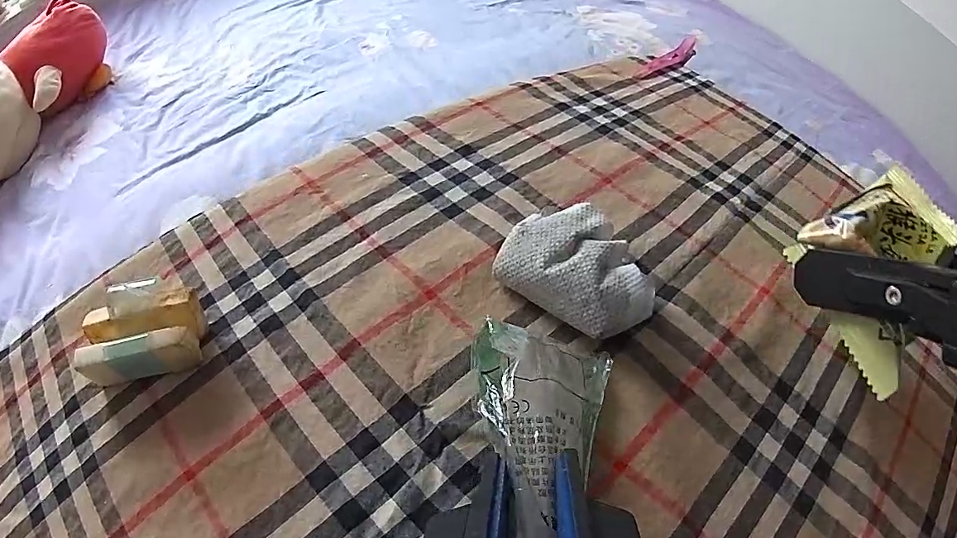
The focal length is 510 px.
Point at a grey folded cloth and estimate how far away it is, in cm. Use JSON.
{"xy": [576, 274], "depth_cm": 15.7}
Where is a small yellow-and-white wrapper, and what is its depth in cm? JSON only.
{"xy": [138, 336], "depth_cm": 12.9}
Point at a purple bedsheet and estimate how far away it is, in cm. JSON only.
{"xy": [370, 6], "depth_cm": 82.5}
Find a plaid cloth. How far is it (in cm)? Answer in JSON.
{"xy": [287, 460], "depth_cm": 13.5}
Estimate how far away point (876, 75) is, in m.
0.809
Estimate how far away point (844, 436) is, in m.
0.161
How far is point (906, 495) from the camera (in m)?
0.149
